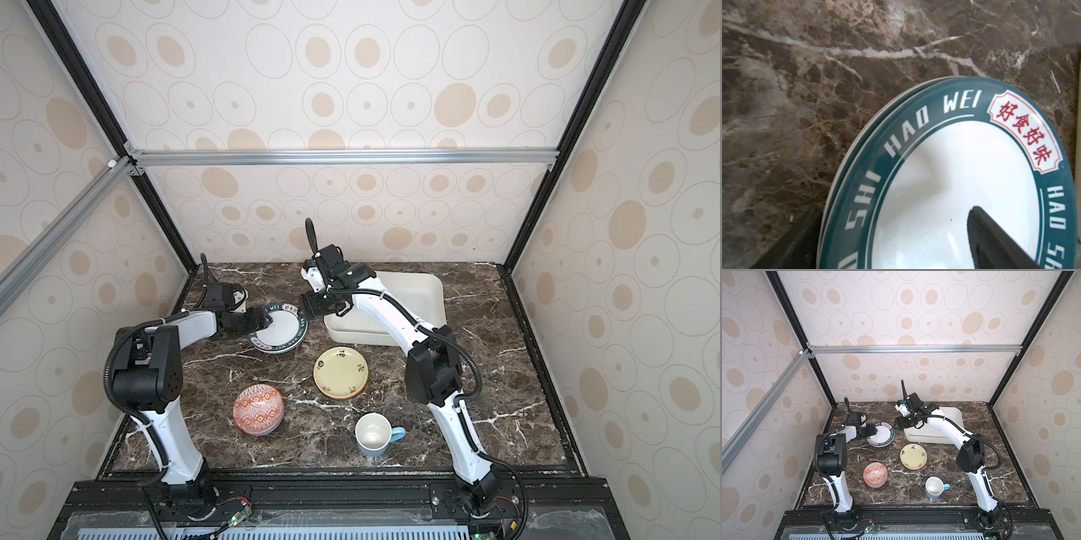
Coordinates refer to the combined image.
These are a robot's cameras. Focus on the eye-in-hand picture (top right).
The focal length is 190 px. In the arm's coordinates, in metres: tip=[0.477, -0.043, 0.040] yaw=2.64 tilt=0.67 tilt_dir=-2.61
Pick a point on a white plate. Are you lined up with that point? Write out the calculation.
White plate: pixel (961, 161)
Where the gripper would land if lowered straight down: (877, 200)
Offset right in the image ≈ 0.049 m
Offset up in the image ≈ 0.023 m
Image right, in the arm's axes = (cos(yaw), sin(yaw)) = (cos(2.64), sin(2.64)) = (-0.877, 0.481)
Image up, in the arm's axes = (-sin(yaw), cos(yaw)) = (-0.481, -0.877)
Move = offset right × image right + offset up × image up = 0.049 × (-0.877, 0.481) + 0.023 × (-0.481, -0.877) = (-0.054, 0.003) m
Goal = tip + move = (0.477, -0.043) + (-0.054, 0.003) = (0.423, -0.040) m
Length of the move = √((-0.054)² + 0.003²) = 0.054 m
Lined up (within 0.02 m)? 0.054 ≥ 0.02, so no
